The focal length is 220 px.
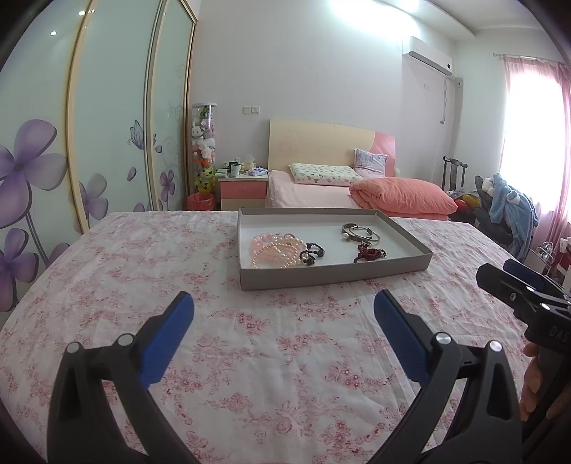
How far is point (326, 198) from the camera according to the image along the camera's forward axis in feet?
5.240

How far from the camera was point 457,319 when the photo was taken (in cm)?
22.2

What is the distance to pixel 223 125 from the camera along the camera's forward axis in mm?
2014

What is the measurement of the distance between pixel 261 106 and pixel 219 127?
48.4 cm

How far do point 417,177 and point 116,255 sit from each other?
10.488ft

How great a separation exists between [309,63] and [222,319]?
8.132ft

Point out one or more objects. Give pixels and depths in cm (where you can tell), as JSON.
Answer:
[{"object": "pink floral cloth", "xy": [250, 357], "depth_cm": 18.8}, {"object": "pink quilt", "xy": [403, 196], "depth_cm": 121.6}, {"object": "dark red bead strand", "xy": [369, 253]}, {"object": "shallow grey box", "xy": [246, 277], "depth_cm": 26.3}, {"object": "nightstand", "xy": [243, 189], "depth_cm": 199.7}, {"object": "flowered sliding wardrobe", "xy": [107, 125]}]

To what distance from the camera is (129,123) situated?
95.2cm

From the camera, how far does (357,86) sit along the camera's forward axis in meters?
1.961

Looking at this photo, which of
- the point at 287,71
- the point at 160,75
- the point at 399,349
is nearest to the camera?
the point at 399,349

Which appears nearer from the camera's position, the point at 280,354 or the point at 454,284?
the point at 280,354

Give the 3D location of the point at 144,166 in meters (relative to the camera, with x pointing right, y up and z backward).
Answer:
(-0.966, 0.458, -1.237)

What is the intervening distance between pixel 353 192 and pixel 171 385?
1724mm

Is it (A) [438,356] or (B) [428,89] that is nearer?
(A) [438,356]

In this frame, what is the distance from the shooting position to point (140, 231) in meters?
0.388

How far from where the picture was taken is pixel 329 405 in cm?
14.4

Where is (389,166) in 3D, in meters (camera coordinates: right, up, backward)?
(1.229, 0.785, -2.289)

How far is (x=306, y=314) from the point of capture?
24.5 centimetres
